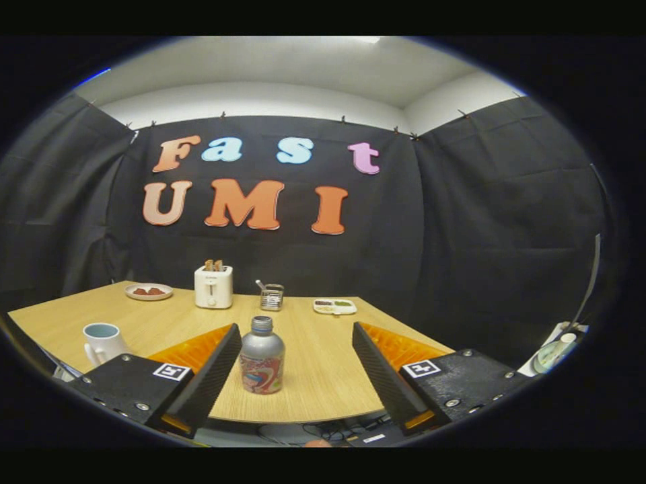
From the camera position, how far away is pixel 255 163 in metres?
0.98

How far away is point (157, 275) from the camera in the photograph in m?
0.85

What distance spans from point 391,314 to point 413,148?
1077mm

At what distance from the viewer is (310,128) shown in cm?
104.4

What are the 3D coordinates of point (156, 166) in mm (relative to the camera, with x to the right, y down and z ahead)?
(-856, -483, 855)

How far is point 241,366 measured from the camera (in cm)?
26.8

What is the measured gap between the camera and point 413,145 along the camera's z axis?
1.14 meters

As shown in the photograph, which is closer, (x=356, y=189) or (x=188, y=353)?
(x=188, y=353)

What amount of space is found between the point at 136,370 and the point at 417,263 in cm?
119.9

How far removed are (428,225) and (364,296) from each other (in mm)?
557

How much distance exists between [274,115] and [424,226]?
1.07m

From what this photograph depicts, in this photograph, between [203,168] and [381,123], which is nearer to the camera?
[203,168]

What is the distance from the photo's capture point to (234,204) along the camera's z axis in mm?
956

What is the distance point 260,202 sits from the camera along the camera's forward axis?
98.2 centimetres

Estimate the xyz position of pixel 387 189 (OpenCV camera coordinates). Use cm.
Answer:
(34.6, -31.9, 110.7)

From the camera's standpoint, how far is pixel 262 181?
0.98 m

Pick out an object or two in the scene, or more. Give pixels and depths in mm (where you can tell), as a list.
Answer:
- cup [103,341]
- toaster [212,286]: 654 mm
- bottle [262,356]: 258 mm
- table [324,383]: 341 mm

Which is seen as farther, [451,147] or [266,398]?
[451,147]
